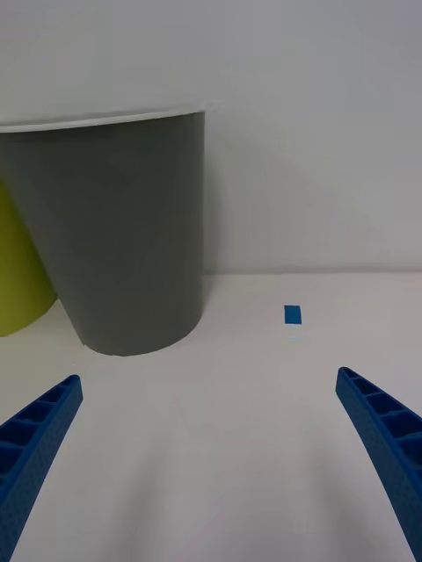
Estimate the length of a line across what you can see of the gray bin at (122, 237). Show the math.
True size ≈ 16.1 cm
Edge pixels: (33, 240), (202, 228)
Size in the image = √((202 − 33)² + (240 − 228)²) = 169 px
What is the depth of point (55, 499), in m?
0.24
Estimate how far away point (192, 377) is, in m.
0.33
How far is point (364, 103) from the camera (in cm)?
38.7
